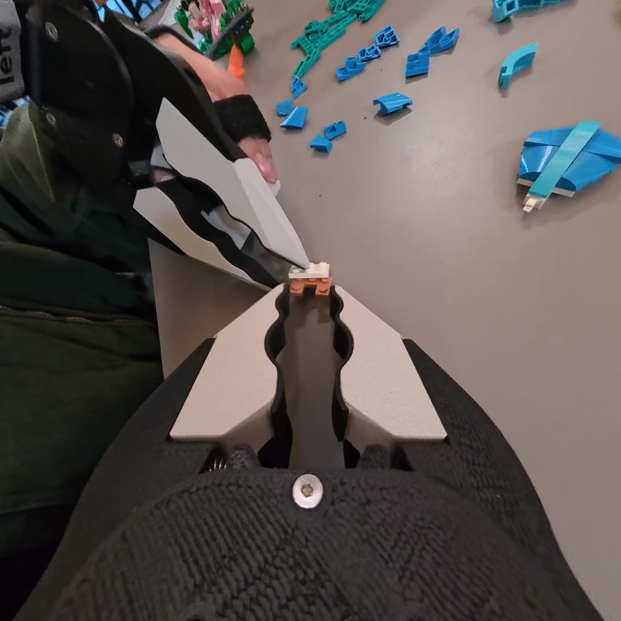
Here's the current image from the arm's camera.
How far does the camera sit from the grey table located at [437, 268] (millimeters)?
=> 142 millimeters, roughly.
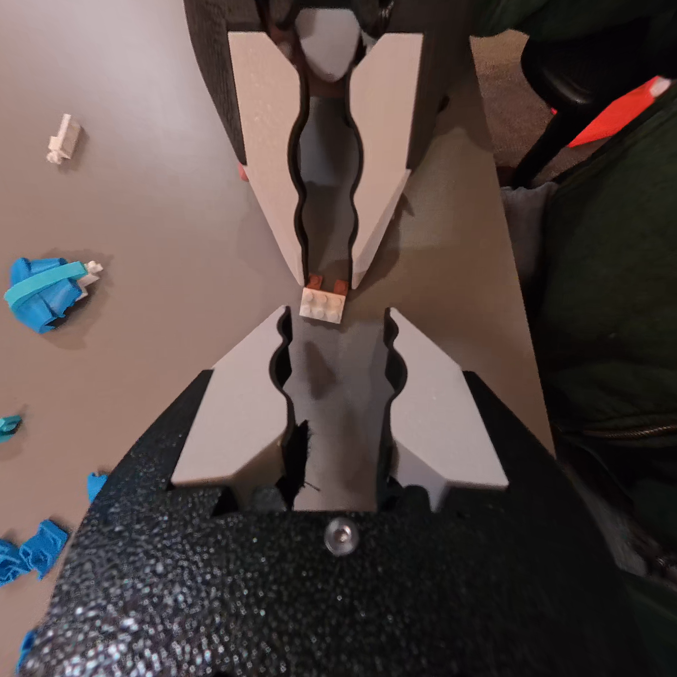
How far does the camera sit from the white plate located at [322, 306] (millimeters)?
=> 162 millimeters, roughly.
